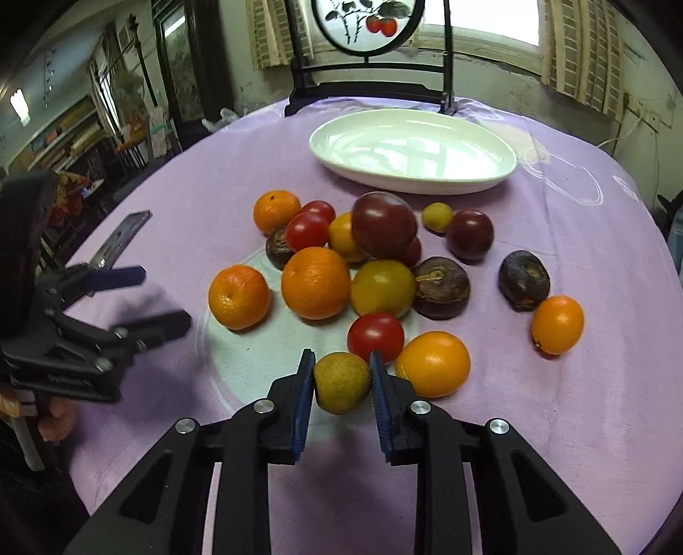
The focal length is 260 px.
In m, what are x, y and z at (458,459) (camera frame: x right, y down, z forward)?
(0.028, 0.042, 0.051)

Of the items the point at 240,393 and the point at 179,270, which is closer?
the point at 240,393

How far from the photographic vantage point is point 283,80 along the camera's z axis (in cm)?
105.9

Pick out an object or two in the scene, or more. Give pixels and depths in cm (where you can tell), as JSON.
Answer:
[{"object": "small yellow-green fruit", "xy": [342, 383], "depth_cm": 9.8}, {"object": "white oval dish", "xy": [412, 149], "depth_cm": 30.2}, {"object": "purple-clothed tabletop", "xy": [576, 384]}]

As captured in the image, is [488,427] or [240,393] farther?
[240,393]

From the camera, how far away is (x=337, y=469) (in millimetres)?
116

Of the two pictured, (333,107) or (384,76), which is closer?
(333,107)

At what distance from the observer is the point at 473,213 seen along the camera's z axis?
17.4 cm

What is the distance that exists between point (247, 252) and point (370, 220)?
0.130 metres

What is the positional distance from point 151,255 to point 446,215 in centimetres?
31.3

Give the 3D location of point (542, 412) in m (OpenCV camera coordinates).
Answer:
(0.121, 0.074, 0.113)

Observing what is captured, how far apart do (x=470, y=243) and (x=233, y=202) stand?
0.255 meters

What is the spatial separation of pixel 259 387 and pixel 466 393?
0.123 m

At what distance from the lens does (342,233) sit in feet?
0.577

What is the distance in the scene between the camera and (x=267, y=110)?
516mm

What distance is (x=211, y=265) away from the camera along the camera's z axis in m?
0.220

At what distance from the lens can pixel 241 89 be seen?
119.5 centimetres

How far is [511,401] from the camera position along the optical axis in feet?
0.403
